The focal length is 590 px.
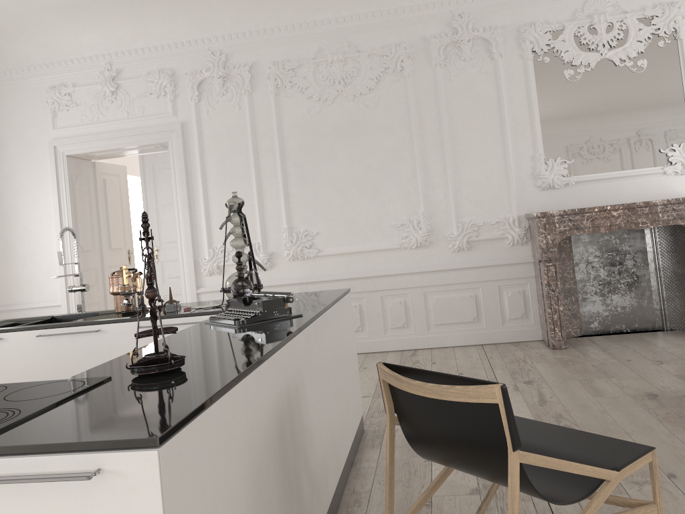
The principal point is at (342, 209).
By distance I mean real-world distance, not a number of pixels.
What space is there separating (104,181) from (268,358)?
6.10 meters

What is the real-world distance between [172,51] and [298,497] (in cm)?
540

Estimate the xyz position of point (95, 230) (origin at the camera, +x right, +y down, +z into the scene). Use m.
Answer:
(-2.95, 0.25, 7.05)

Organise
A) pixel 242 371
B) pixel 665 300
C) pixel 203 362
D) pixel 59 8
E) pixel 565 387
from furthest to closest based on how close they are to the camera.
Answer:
1. pixel 59 8
2. pixel 665 300
3. pixel 565 387
4. pixel 203 362
5. pixel 242 371

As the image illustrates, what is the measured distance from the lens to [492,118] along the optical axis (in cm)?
589

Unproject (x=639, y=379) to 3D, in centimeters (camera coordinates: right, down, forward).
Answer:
(209, 119, 415)

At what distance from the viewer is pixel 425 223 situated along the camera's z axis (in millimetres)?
5933

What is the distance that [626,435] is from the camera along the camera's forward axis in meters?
3.18

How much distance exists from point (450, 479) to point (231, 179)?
4150mm

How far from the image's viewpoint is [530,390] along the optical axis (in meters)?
4.16

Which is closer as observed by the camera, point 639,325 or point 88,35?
point 639,325

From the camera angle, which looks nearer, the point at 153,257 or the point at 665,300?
the point at 153,257

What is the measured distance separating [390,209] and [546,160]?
1.61 m

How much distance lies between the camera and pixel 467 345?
5869 millimetres

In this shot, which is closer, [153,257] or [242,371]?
[242,371]

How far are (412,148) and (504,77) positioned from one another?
114cm

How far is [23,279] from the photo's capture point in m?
6.61

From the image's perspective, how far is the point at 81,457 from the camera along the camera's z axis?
3.69 feet

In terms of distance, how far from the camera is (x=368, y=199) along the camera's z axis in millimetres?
6052

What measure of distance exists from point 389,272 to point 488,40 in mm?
2518

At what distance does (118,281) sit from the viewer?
12.1 ft

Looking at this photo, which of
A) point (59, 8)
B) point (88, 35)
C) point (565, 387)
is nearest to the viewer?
point (565, 387)

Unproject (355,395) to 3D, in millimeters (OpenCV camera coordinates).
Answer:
(77, 1092, 3482)
